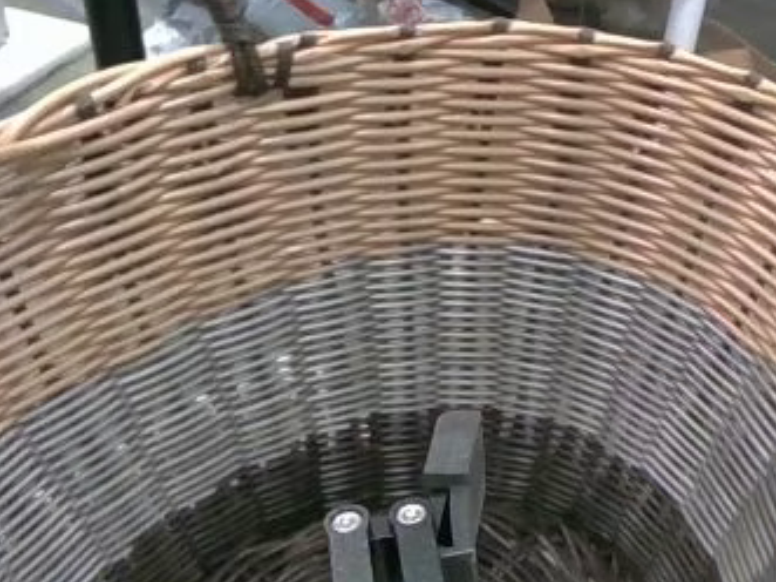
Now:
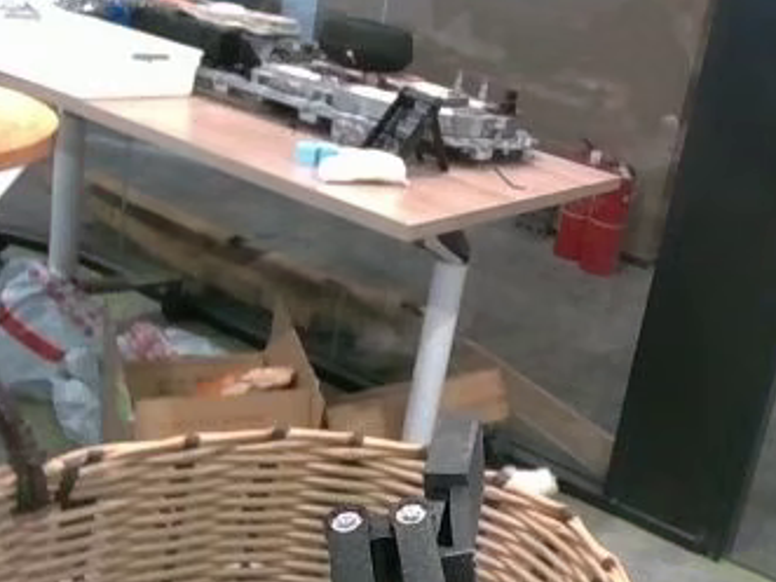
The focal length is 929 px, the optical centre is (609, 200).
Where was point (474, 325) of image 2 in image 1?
[721, 4]
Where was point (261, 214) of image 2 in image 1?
out of view
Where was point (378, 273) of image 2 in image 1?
out of view
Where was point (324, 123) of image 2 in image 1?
out of view
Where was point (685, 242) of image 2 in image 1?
out of view
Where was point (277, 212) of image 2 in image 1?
out of view
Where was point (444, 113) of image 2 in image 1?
out of view
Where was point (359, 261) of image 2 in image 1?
out of view
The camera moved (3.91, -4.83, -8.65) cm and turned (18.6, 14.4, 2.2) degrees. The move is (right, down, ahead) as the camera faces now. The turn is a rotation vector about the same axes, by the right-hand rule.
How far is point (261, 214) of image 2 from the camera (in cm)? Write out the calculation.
Match in image 1: out of view, so can't triangulate
Depth by eye ≈ 254.4 cm
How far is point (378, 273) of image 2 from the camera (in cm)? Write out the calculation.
Match in image 1: out of view, so can't triangulate
Depth by eye ≈ 236.0 cm
